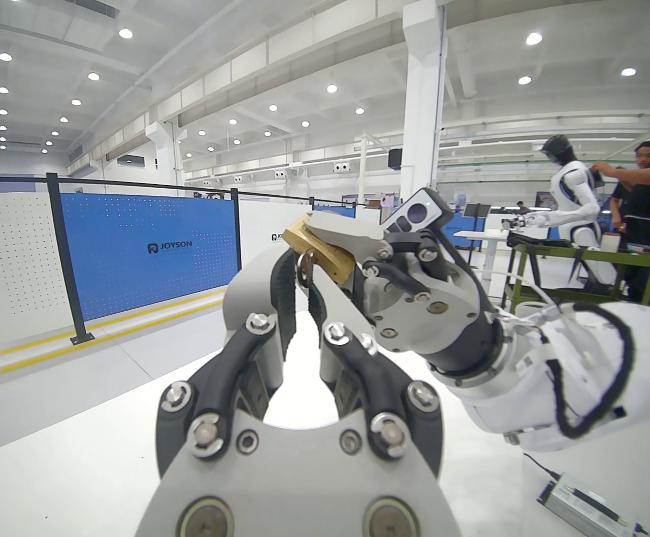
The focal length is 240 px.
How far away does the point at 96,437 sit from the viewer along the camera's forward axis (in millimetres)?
336

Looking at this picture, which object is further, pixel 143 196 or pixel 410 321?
pixel 143 196

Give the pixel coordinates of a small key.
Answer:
(304, 267)

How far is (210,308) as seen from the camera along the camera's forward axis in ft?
7.49

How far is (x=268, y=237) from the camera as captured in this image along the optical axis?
3128 millimetres

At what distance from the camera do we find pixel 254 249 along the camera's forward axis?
2956 millimetres

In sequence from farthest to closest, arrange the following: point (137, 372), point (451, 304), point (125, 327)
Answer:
point (125, 327)
point (137, 372)
point (451, 304)

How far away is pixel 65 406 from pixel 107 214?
1.29 meters

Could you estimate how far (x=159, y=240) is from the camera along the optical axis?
2052mm

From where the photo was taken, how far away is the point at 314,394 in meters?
0.46

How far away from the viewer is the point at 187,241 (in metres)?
2.25

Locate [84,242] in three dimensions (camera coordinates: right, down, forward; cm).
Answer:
(-157.7, -20.4, 163.2)

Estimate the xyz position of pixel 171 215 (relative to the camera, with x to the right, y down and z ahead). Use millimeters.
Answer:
(-1194, -490, 2105)

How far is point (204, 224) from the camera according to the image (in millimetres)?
2371

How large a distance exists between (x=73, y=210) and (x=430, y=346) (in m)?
2.23

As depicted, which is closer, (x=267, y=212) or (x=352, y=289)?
(x=352, y=289)

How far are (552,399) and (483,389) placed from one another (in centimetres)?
4.4

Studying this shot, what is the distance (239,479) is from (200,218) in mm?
2556
